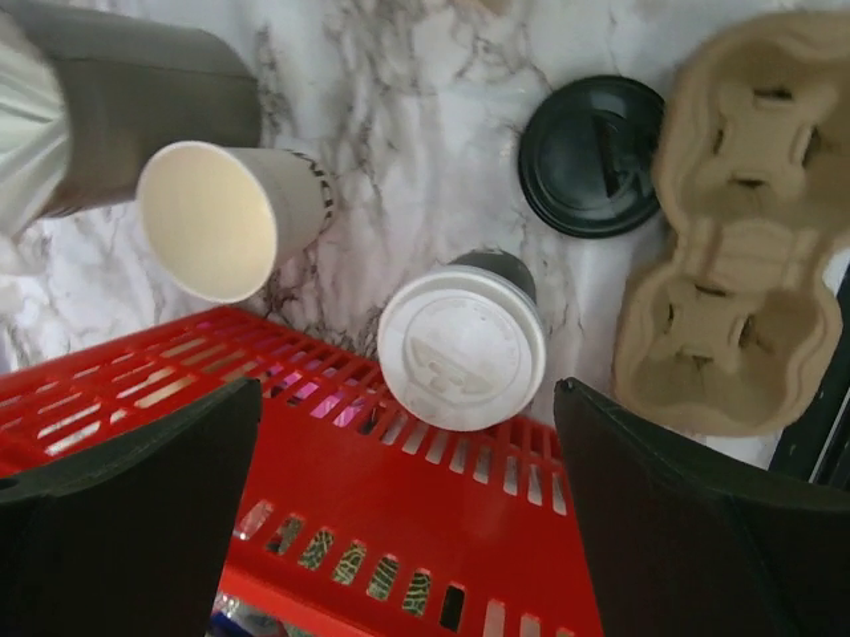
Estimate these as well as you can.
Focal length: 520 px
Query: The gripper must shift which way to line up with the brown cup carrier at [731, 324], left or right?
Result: right
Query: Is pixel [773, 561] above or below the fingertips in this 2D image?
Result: below
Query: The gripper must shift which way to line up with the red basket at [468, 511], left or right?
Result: right
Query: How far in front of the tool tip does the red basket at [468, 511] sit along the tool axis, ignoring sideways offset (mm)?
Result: 18 mm
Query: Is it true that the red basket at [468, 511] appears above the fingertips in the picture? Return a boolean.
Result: false
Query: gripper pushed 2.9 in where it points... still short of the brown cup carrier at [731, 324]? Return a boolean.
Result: true
